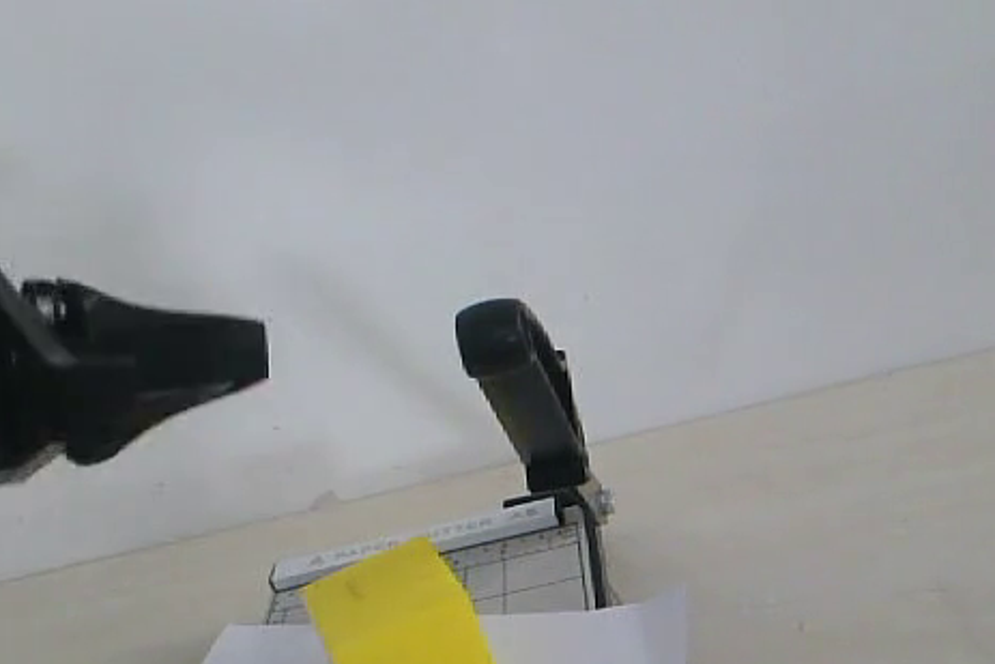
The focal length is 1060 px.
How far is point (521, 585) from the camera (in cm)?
51.4
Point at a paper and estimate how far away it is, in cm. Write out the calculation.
Pixel: (394, 617)
Opposite edges: (331, 661), (472, 603)
Apparent span = √((472 - 331)² + (661 - 603)²) = 152 px
Actual span ≈ 5.9 cm
Distance = focal length · actual span / apparent span = 1060 · 5.9 / 152 = 41.1 cm
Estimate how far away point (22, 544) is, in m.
0.776
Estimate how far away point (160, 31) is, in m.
0.578
